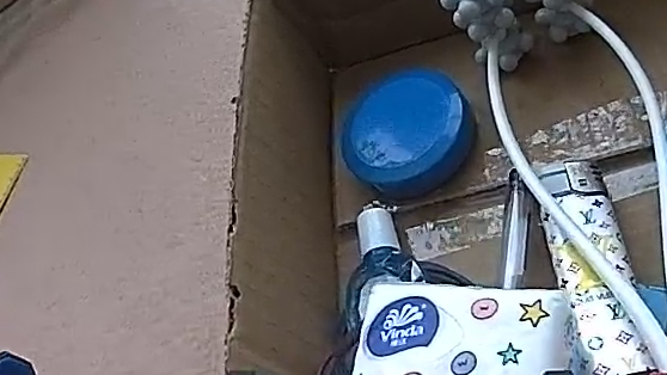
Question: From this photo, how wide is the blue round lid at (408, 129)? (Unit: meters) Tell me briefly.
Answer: About 0.048m.

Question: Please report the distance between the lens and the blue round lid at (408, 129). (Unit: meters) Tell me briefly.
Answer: Around 0.263m.

